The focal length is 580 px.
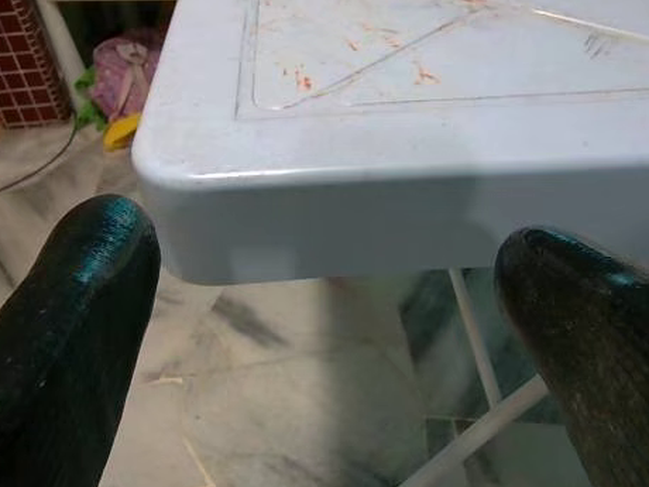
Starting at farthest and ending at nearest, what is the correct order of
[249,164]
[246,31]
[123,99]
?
[123,99] > [246,31] > [249,164]

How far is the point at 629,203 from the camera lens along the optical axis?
172 mm

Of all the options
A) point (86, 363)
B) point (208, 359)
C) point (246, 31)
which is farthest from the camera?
point (208, 359)

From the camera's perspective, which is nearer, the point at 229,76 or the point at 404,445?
the point at 229,76

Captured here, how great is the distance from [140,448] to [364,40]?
82.8 cm

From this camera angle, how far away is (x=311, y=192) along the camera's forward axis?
0.16 meters

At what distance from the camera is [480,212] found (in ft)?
0.56

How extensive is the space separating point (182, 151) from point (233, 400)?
0.81 m

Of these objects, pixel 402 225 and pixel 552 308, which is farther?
pixel 402 225

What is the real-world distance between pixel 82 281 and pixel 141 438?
2.969 feet

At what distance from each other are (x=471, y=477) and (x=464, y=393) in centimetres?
13.2

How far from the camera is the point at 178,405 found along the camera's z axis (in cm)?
92.3

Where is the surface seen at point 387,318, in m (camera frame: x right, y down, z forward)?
(0.112, 0.133, 1.029)

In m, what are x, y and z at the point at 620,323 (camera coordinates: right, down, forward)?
(0.037, 0.010, 0.073)

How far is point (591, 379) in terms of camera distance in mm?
78

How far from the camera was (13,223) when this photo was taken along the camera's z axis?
4.028ft

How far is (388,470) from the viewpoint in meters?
0.85

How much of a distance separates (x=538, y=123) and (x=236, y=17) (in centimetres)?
12.6

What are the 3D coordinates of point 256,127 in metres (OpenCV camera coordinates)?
(-0.021, -0.036, 0.174)

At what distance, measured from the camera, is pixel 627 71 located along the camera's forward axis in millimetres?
193

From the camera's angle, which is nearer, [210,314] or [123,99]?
[210,314]

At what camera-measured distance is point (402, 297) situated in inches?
41.79
